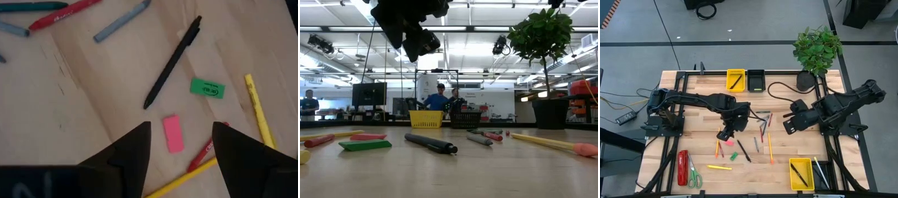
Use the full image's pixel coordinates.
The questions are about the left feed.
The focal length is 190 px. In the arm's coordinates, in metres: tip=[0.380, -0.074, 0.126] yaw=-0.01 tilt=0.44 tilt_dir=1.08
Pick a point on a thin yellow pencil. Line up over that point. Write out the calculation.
Thin yellow pencil: at (258, 109)
Spot straight below the gripper: (154, 118)
Gap right in the image ≈ 0.157 m
Gap up in the image ≈ 0.011 m
Image right, in the arm's axes = (cos(yaw), sin(yaw)) = (cos(-0.01), sin(-0.01)) = (1.000, -0.010)
Image up, in the arm's axes = (-sin(yaw), cos(yaw)) = (0.010, 1.000)
Move = gap right * image right + gap up * image up = 0.157 * (1.000, -0.010) + 0.011 * (0.010, 1.000) = (0.157, 0.009) m
Target = tip + move = (0.380, -0.074) + (0.157, 0.009) = (0.537, -0.065) m
Length of the move = sqrt(0.157^2 + 0.009^2) = 0.157 m
Already lined up (within 0.02 m)? 0.157 >= 0.02, so no
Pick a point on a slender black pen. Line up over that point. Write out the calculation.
Slender black pen: at (172, 61)
Spot straight below the gripper: (154, 118)
Gap right in the image ≈ 0.021 m
Gap up in the image ≈ 0.074 m
Image right, in the arm's axes = (cos(yaw), sin(yaw)) = (cos(-0.01), sin(-0.01)) = (1.000, -0.010)
Image up, in the arm's axes = (-sin(yaw), cos(yaw)) = (0.010, 1.000)
Move = gap right * image right + gap up * image up = 0.021 * (1.000, -0.010) + 0.074 * (0.010, 1.000) = (0.022, 0.074) m
Target = tip + move = (0.380, -0.074) + (0.022, 0.074) = (0.402, 0.000) m
Length of the move = sqrt(0.022^2 + 0.074^2) = 0.077 m
Already lined up (within 0.02 m)? 0.077 >= 0.02, so no
